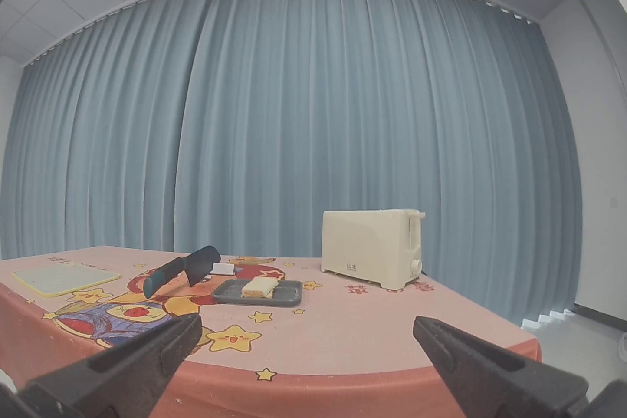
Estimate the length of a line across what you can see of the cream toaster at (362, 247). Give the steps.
True size ≈ 23.9 cm
Opposite edges: (321, 246), (421, 250)
Apparent size = √((421 − 321)² + (250 − 246)²) = 100 px
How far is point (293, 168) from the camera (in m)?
1.263
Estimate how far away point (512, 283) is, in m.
1.220
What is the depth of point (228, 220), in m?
1.308
